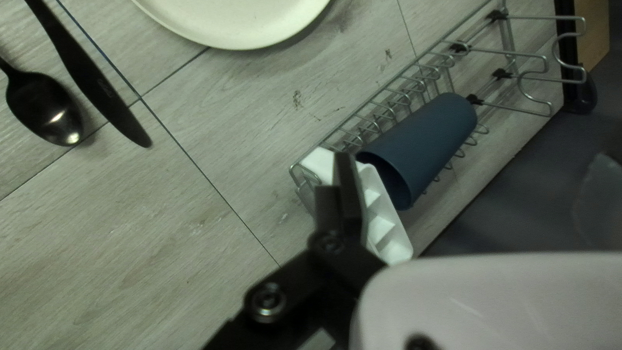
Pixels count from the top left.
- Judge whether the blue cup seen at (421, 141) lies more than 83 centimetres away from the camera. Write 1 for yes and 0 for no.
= 0
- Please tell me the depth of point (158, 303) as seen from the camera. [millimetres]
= 436
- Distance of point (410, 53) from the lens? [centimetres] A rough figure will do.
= 52
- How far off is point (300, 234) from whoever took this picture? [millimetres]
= 513
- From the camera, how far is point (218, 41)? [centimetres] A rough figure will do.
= 36
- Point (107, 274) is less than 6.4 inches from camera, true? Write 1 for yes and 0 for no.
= 0
